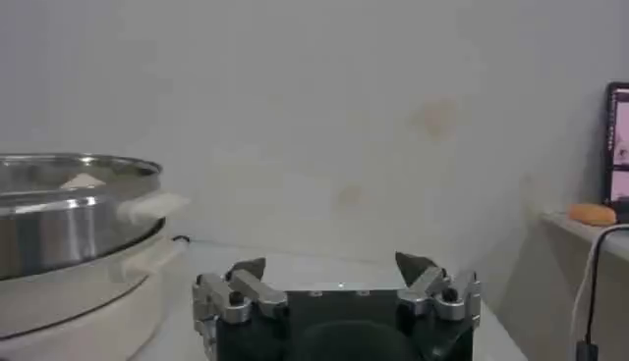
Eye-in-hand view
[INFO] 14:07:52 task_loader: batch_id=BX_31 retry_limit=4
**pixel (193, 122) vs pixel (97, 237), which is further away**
pixel (193, 122)

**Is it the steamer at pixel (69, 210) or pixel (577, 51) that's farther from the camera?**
pixel (577, 51)

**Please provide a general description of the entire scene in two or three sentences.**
The view shows a white surface against a pale wall with a few faint stains, with the black and metallic jaws of a gripper at the bottom. A round, stacked pot with a metal-rimmed lid and white handles stands on the left. On the right, a shelf holds an orange object, some cables and part of a lit screen.

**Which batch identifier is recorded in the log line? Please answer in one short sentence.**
The recorded batch identifier is BX_31.

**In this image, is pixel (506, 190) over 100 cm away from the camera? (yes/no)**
no

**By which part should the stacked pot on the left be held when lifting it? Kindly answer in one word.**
Handles

